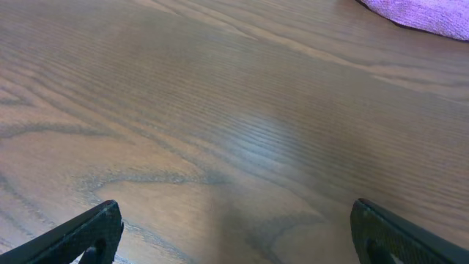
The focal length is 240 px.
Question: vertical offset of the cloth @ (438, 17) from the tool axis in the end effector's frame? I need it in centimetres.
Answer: 7.8 cm up

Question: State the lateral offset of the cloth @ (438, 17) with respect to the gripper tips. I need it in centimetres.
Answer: 26.7 cm right

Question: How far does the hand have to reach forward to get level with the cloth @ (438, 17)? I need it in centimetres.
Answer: about 27.1 cm

